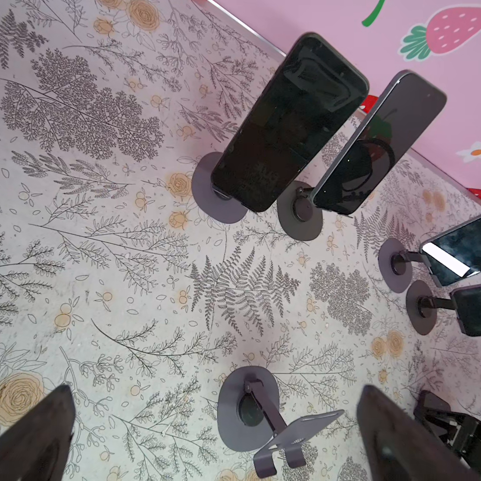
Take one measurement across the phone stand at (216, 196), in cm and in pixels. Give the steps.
Physical size ≈ 8.1 cm
Endpoints: (200, 160), (229, 223)
Size in the image = √((229 − 200)² + (223 − 160)²) = 69 px
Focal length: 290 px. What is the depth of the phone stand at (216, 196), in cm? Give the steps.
Depth = focal length × physical size / size in the image = 290 × 8.1 / 69 = 34.0 cm
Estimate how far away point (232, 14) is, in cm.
44.4
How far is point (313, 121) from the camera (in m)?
0.252
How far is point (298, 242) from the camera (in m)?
0.406
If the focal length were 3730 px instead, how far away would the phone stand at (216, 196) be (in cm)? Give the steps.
Depth = focal length × physical size / size in the image = 3730 × 8.1 / 69 = 437.9 cm
